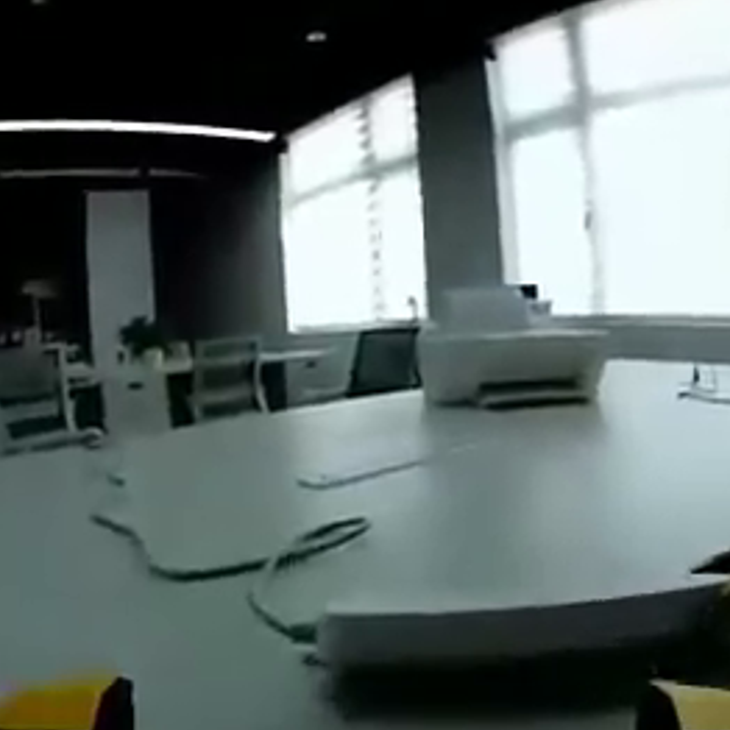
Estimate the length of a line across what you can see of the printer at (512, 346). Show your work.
Actual span ≈ 43.8 cm
Endpoints: (419, 346), (606, 346)
Apparent span = 606 - 419 = 187 px
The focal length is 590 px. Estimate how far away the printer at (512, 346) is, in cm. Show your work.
Depth = focal length * actual span / apparent span = 590 * 43.8 / 187 = 138.2 cm
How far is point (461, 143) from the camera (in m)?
3.386
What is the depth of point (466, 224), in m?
3.470
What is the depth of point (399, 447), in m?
0.899
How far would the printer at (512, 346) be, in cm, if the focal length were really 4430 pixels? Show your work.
Depth = focal length * actual span / apparent span = 4430 * 43.8 / 187 = 1037.6 cm
